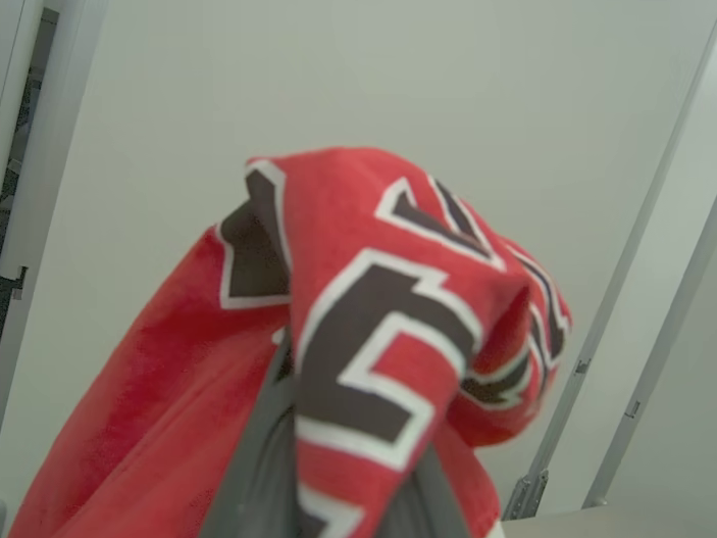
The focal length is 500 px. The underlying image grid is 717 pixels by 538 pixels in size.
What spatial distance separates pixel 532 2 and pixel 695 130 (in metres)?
0.534

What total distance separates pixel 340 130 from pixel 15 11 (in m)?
0.340

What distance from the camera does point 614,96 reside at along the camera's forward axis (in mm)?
896

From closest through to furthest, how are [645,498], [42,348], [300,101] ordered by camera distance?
[42,348] → [300,101] → [645,498]

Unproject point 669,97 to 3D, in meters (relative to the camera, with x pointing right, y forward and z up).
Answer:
(0.610, 1.002, 0.337)

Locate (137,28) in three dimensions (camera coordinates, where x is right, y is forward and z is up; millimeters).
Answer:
(-208, 462, 225)

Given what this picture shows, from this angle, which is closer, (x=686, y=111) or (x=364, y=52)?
(x=364, y=52)

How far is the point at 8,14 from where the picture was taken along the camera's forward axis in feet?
1.344

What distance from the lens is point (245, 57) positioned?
52.5cm

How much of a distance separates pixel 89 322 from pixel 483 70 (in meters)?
0.600

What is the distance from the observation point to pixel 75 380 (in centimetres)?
53.2

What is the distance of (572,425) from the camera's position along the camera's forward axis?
1.052 metres

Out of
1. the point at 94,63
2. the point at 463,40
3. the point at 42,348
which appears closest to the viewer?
the point at 94,63

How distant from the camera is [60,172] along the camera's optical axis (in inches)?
18.26

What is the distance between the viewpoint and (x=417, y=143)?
687 millimetres

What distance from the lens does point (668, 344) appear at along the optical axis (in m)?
0.847

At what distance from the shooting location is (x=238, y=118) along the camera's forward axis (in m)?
0.541

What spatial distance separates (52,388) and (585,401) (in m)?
0.956

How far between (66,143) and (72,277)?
0.133m

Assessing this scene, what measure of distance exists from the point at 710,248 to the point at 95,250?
89.9 centimetres

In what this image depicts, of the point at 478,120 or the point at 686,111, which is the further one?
the point at 686,111

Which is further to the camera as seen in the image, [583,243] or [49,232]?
[583,243]

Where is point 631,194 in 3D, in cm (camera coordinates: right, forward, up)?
(55.2, 103.4, 15.0)
